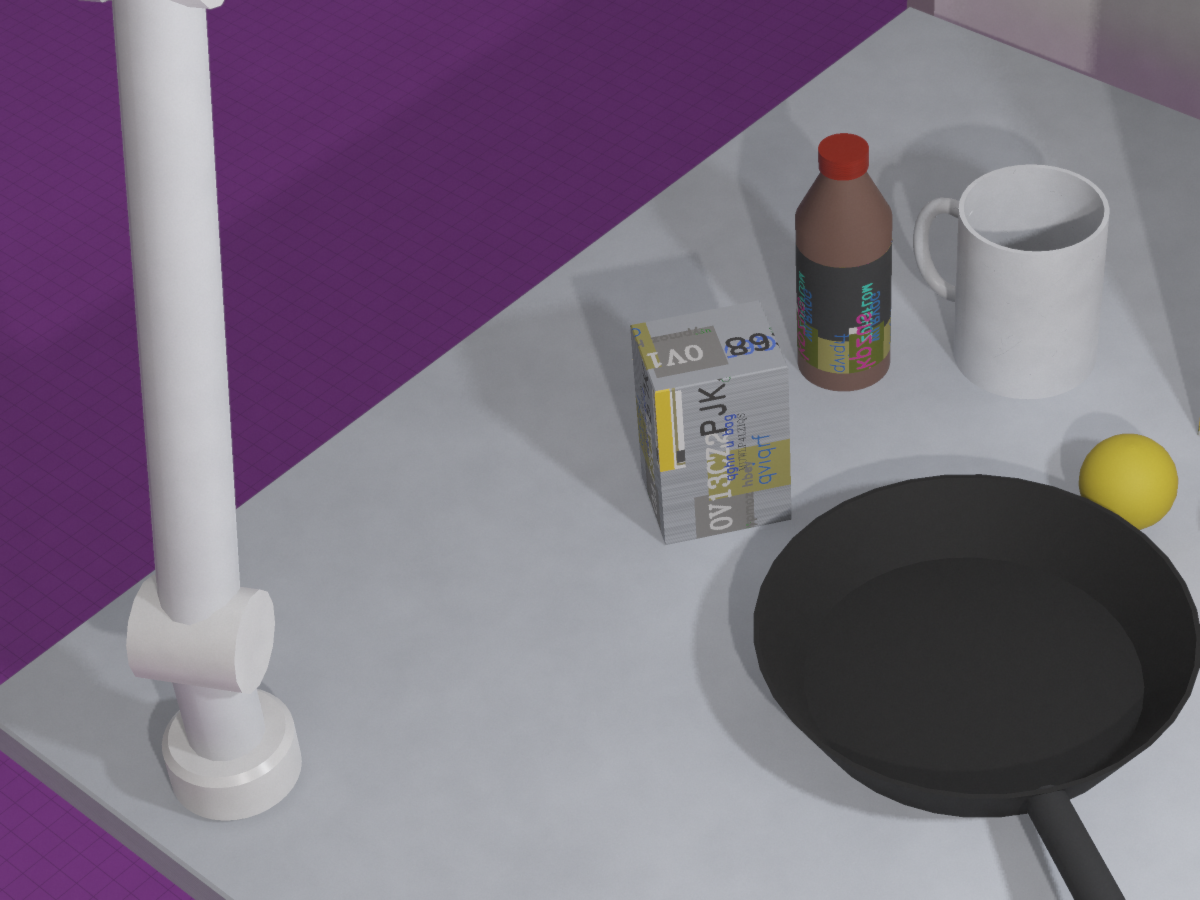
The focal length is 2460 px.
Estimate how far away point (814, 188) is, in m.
1.474
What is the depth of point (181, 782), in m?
1.311
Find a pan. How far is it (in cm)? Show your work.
Pixel: (980, 650)
Opposite edges: (789, 541), (1156, 739)
Size in the image = √((1156 - 789)² + (739 - 541)²) = 417 px
True size ≈ 23.6 cm
Distance = focal length × true size / size in the image = 2460 × 23.6 / 417 = 139.2 cm
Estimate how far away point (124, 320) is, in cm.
299.6
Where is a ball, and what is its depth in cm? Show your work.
Pixel: (1130, 478)
Opposite edges: (1089, 452), (1173, 500)
Size in the image = √((1173 - 1089)² + (500 - 452)²) = 97 px
True size ≈ 5.5 cm
Distance = focal length × true size / size in the image = 2460 × 5.5 / 97 = 139.5 cm
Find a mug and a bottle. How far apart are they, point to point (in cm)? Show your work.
Mug: pixel (1019, 294), depth ≈ 147.6 cm
Bottle: pixel (843, 271), depth ≈ 148.2 cm
Difference in the image plane ≈ 10.6 cm
Depth difference = 148.2 - 147.6 = 0.6 cm
Straight-line distance = √(difference in the image plane² + depth difference²) = √(10.6² + 0.6²) = 10.6 cm
